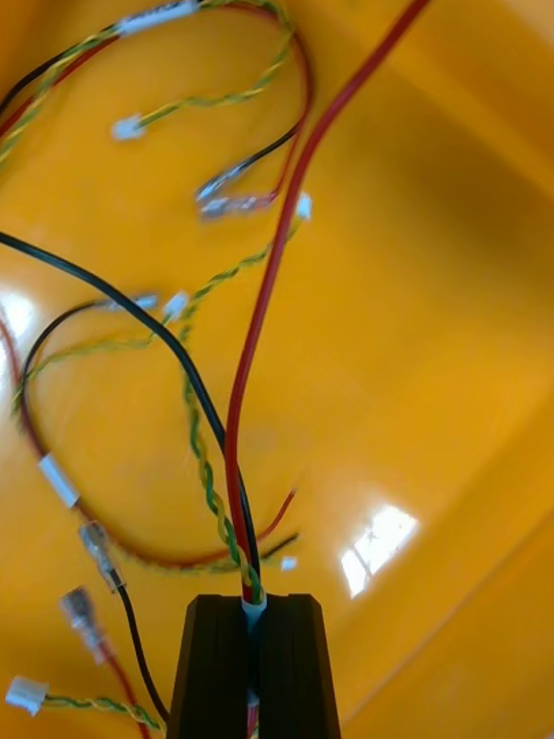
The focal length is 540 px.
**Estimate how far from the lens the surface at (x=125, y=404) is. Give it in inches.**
Approximately 8.0 in.

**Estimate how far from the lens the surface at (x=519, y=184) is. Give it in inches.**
Approximately 7.3 in.

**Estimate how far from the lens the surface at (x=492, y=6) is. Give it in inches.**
Approximately 4.5 in.

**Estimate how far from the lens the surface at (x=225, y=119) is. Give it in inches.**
Approximately 6.7 in.

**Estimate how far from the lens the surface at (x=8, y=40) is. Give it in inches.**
Approximately 5.9 in.

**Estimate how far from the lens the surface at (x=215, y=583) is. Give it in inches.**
Approximately 9.3 in.

